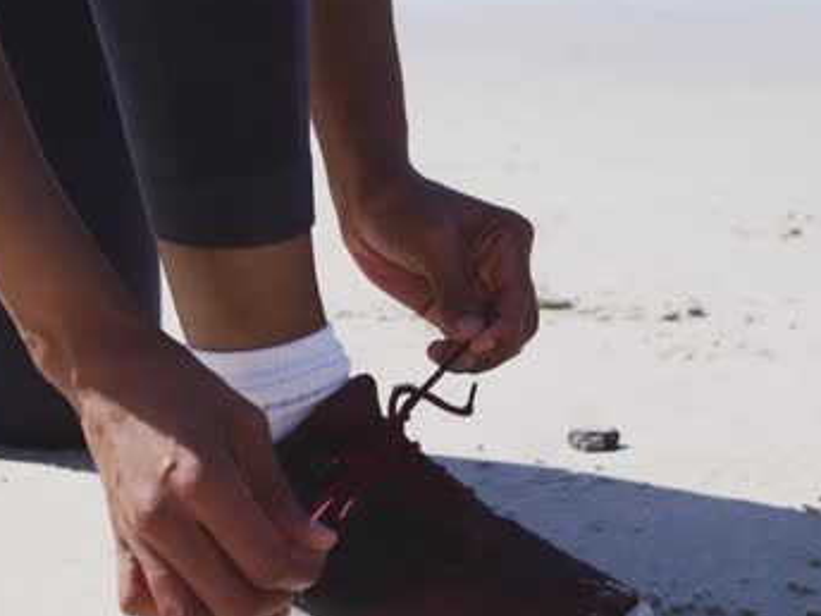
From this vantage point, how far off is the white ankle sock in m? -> The depth is 1.48 m.
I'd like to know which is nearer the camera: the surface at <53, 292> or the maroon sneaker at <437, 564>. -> The surface at <53, 292> is nearer.
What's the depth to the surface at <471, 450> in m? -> Maybe 1.88 m.
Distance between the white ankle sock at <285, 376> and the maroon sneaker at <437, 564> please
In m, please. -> 0.13 m
